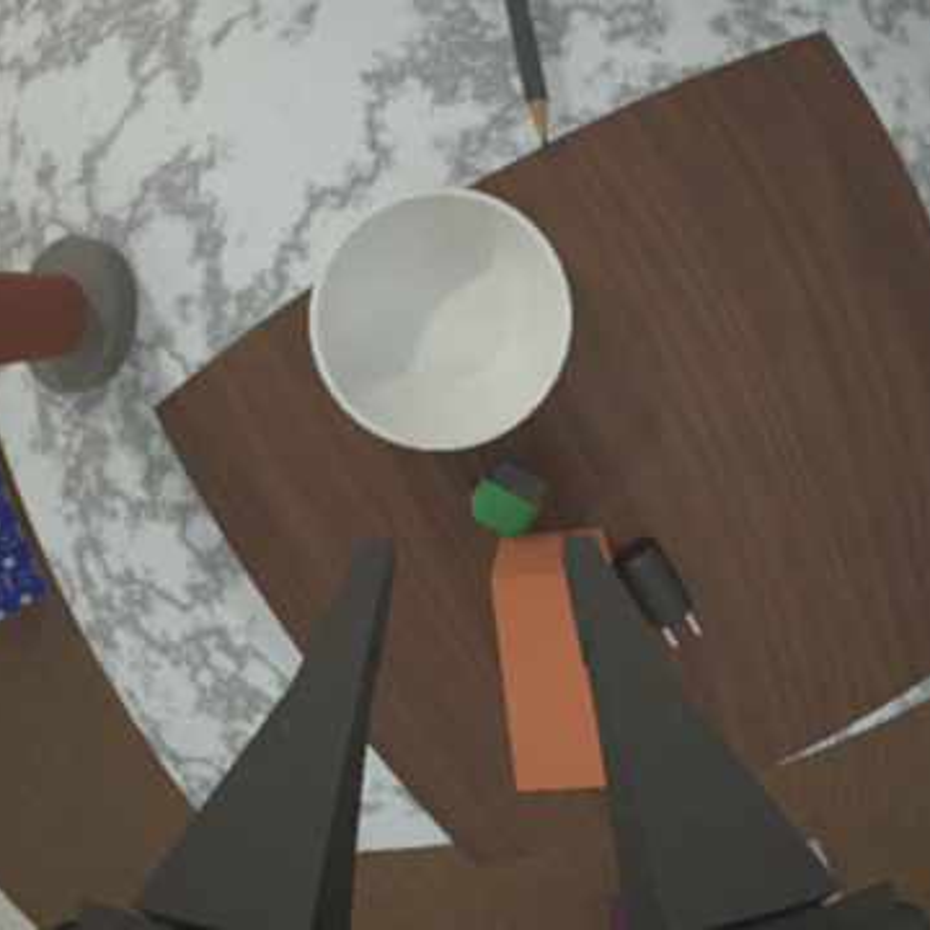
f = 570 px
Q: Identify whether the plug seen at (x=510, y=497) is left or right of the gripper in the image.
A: right
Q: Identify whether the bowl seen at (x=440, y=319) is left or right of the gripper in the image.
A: left
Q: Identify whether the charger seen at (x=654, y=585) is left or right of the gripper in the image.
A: right
